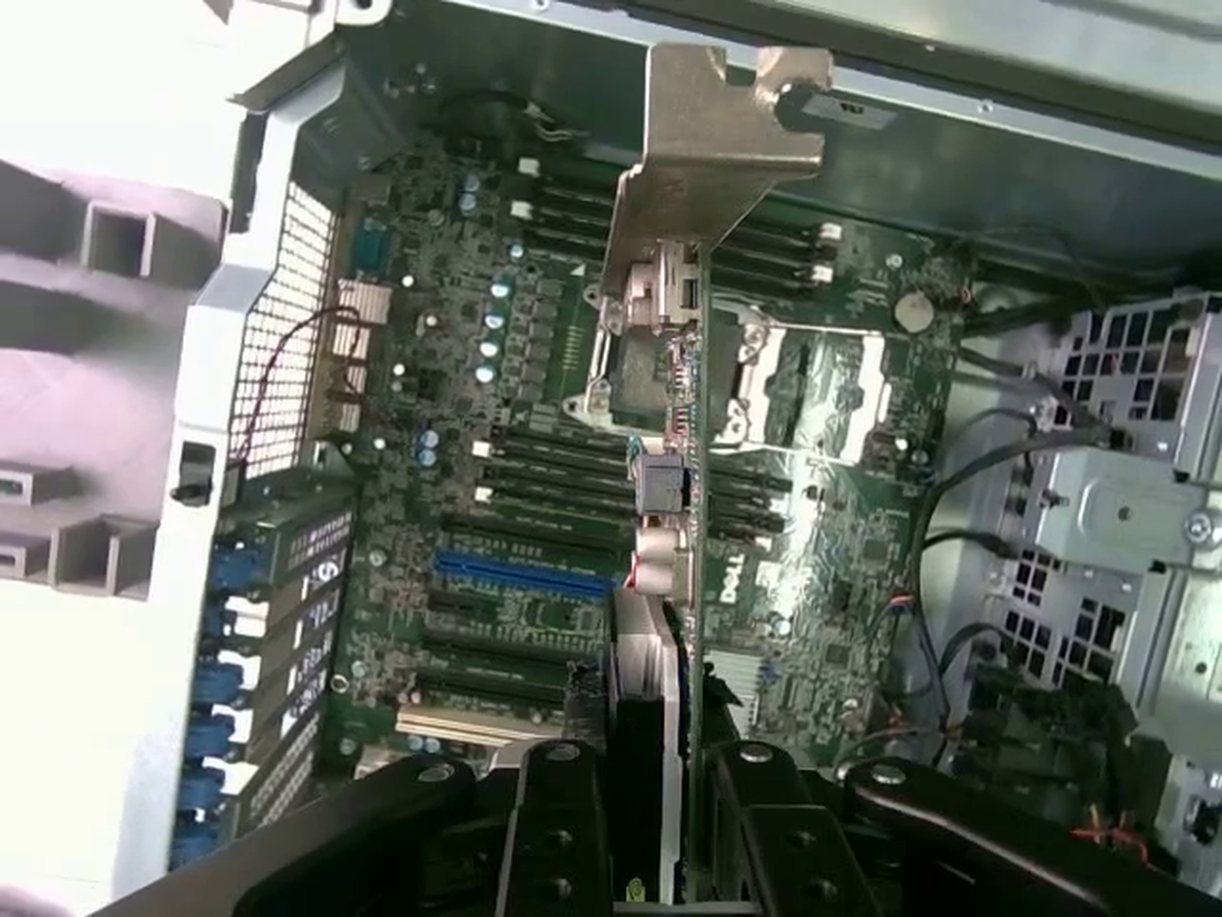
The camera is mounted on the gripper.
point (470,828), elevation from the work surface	0.291 m
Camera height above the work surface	0.380 m
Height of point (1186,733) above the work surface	0.069 m
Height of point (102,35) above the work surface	0.000 m
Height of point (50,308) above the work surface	0.023 m
